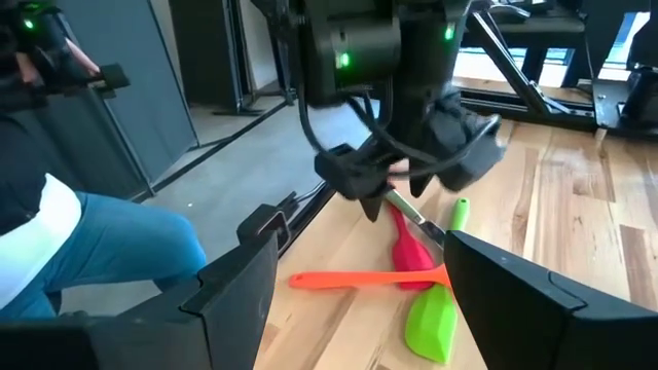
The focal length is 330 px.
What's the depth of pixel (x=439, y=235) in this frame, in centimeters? 35.8
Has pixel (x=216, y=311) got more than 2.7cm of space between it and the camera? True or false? True
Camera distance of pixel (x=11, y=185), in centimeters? 45.8
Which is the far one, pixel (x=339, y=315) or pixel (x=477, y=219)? pixel (x=477, y=219)
